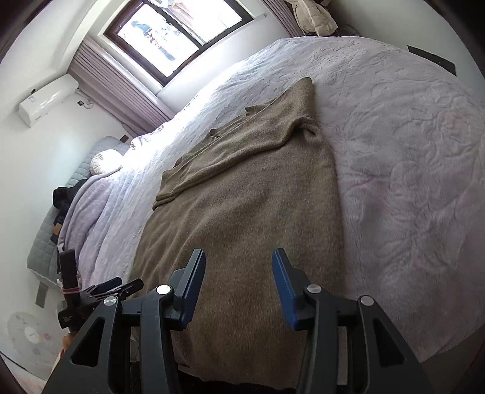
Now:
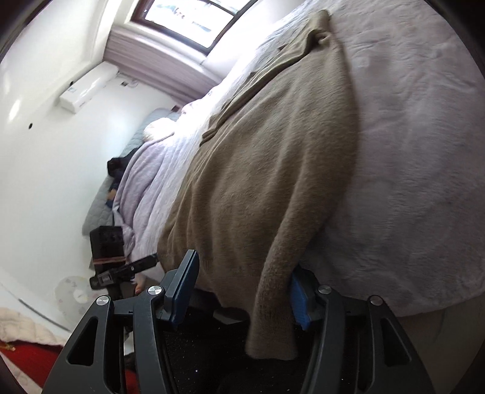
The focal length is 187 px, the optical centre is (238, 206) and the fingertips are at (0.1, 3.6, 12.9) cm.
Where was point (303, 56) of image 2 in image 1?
[282, 146]
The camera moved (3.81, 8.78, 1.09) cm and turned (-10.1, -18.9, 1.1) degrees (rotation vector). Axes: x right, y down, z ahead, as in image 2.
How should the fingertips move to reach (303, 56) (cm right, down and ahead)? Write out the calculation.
In image 1: (282, 146)
Lens distortion: too large to triangulate
Depth by eye ≈ 18.3 cm
Right of the camera ≈ 9.1 cm
Down from the camera ≈ -20.8 cm
Offset = (right, down, depth) − fingertips = (9.1, -20.8, 18.3) − (0.1, 3.6, 12.9) = (9.0, -24.4, 5.4) cm
Is that point where the fingertips would close? no
